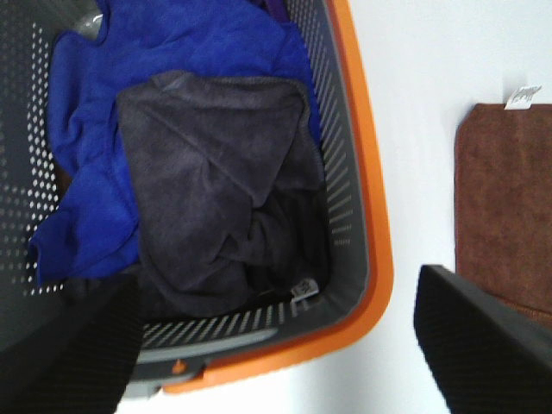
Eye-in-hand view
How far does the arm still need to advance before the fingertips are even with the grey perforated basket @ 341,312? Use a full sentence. The axial distance from the jaws to the grey perforated basket @ 341,312 is 118 millimeters.
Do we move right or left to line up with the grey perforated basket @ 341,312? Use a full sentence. To bring the tool in line with the grey perforated basket @ 341,312, nudge it right.
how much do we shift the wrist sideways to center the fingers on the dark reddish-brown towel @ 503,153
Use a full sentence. The lateral move that lines the hand up with the dark reddish-brown towel @ 503,153 is 242 millimeters to the right.
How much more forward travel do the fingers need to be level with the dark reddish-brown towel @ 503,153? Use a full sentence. Only counting the approach direction, the dark reddish-brown towel @ 503,153 is forward of the fingertip plane by 324 millimeters.
